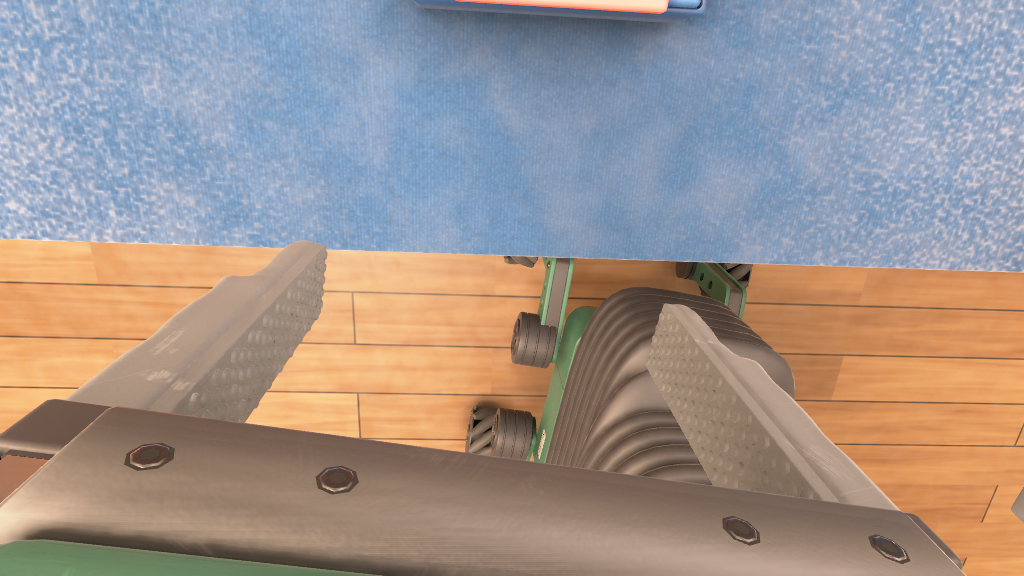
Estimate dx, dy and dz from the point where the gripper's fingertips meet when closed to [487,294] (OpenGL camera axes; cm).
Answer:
(-4.6, -0.7, -99.0)

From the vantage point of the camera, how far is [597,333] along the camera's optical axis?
785mm

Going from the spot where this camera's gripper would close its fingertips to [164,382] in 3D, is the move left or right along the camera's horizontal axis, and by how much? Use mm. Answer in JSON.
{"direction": "left", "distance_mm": 52}

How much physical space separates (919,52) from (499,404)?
3.421 ft

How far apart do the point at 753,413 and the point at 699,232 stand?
11.38 inches

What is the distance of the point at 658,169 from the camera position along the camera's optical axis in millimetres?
379

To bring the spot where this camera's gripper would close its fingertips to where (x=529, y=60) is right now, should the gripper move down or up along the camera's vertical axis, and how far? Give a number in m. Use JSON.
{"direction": "up", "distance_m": 0.150}

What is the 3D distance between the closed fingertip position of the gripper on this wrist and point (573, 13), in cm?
22.0

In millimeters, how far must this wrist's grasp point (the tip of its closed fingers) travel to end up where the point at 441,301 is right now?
1001

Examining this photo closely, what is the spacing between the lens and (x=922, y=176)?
0.389m

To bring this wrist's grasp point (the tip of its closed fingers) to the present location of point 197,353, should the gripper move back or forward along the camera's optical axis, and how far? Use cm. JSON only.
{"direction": "back", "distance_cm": 8.3}

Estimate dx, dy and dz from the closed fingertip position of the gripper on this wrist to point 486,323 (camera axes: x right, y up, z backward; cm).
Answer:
(-4.9, -7.0, -101.3)

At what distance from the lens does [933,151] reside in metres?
0.383

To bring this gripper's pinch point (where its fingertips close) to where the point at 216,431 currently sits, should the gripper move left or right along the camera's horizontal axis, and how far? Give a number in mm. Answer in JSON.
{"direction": "left", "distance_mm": 31}

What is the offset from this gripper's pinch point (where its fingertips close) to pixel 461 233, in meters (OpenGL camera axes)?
(-0.029, 0.044, -0.202)

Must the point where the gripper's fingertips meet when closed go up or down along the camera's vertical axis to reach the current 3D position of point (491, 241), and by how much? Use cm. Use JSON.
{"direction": "up", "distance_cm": 3.9}

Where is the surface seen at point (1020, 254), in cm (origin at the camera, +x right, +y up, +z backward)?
(37.7, 2.5, -41.4)

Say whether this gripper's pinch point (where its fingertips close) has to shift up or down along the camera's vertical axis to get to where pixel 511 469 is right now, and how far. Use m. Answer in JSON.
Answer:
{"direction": "down", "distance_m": 0.017}

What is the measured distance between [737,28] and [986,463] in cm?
160.1

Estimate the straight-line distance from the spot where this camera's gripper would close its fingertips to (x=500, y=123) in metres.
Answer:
0.211
